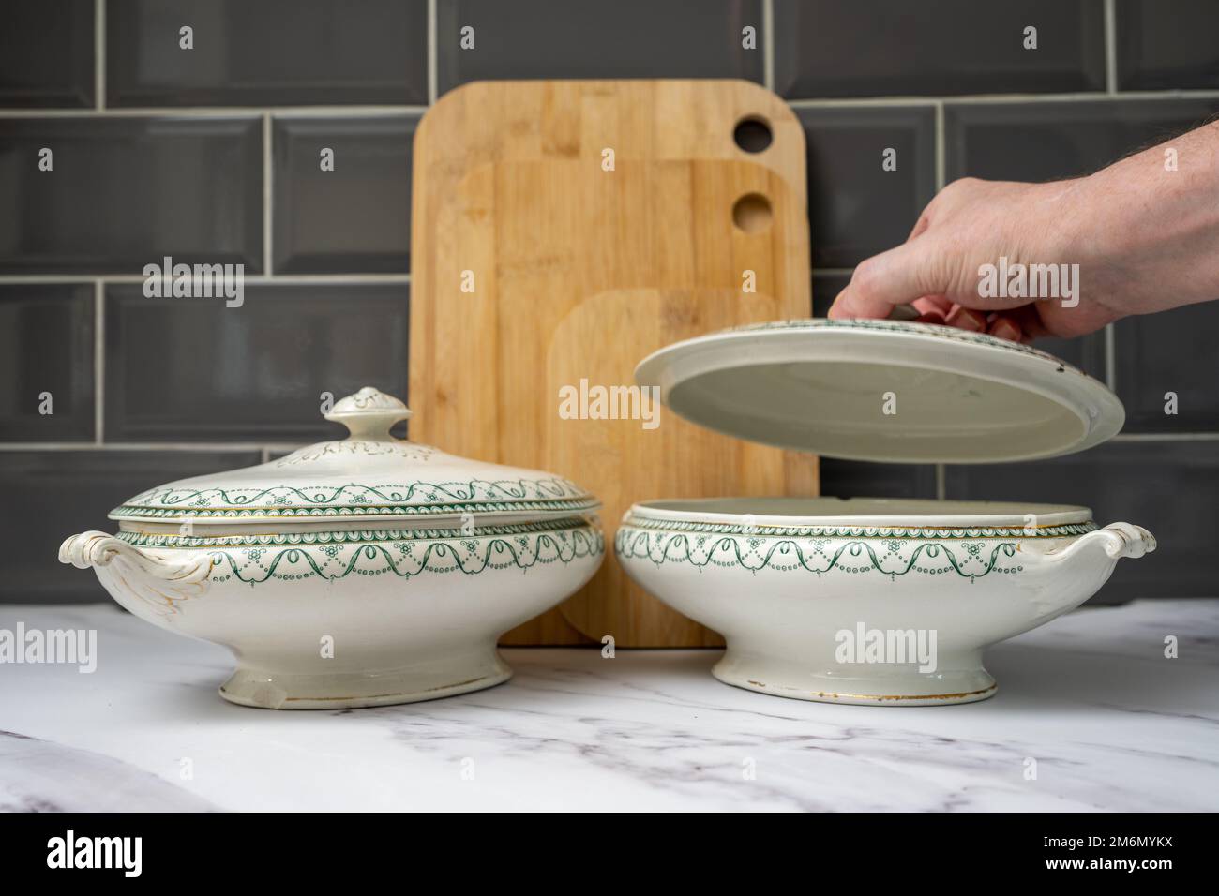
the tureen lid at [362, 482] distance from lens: 67.4 cm.
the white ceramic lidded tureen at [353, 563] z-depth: 65.4 cm.
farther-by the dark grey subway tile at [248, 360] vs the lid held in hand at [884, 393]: 14.3 cm.
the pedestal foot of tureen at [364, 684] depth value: 70.0 cm.
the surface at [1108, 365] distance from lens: 94.4 cm.
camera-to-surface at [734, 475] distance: 85.9 cm.
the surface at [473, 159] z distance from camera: 88.9 cm.
